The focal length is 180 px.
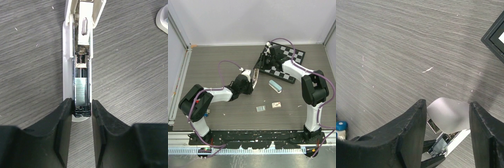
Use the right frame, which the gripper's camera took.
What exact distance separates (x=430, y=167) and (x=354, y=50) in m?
0.31

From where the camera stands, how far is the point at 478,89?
23.3cm

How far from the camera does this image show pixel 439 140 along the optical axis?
10.52 inches

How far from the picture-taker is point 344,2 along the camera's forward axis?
443 millimetres

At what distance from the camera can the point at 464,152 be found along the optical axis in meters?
0.26

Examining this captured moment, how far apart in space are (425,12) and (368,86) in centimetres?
21.3

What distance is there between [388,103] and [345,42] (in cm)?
19.4

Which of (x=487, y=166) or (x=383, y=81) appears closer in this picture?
(x=487, y=166)

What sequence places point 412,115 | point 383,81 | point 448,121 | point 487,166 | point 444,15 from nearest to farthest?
point 487,166 < point 412,115 < point 448,121 < point 444,15 < point 383,81

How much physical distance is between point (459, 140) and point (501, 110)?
0.260 feet

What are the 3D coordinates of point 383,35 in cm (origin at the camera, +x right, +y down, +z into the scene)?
(-6.8, -9.1, 36.1)

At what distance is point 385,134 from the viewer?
8.1 centimetres

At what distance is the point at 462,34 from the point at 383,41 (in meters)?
0.17

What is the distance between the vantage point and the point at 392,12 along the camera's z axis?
33.4 cm

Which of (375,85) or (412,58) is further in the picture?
(375,85)

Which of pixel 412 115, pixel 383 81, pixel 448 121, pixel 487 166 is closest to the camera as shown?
pixel 487 166

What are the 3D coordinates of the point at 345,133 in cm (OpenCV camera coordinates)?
(-19.3, 13.0, 52.4)

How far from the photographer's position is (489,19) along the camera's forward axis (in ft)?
0.69

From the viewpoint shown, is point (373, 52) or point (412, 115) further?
point (373, 52)

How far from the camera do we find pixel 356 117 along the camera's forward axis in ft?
1.56

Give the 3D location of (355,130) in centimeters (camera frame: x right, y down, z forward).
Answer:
(-15.8, 11.7, 48.8)

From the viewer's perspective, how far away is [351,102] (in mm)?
480

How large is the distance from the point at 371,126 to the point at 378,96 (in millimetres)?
82
